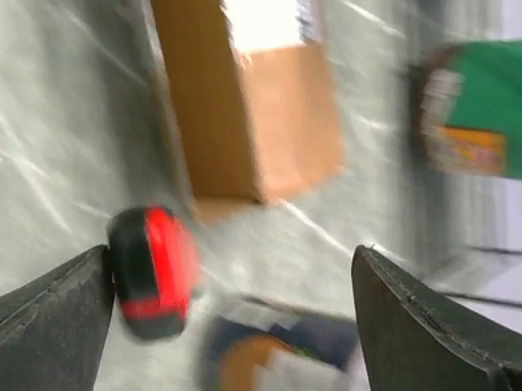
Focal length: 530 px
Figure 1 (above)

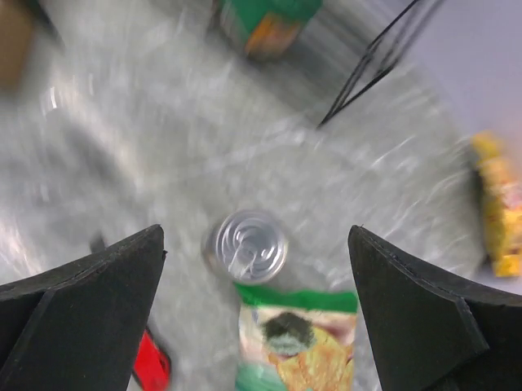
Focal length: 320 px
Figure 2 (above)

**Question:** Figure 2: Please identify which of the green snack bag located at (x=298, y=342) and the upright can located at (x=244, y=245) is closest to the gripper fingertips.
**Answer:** upright can

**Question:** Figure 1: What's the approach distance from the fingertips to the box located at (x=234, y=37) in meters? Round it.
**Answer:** 0.12

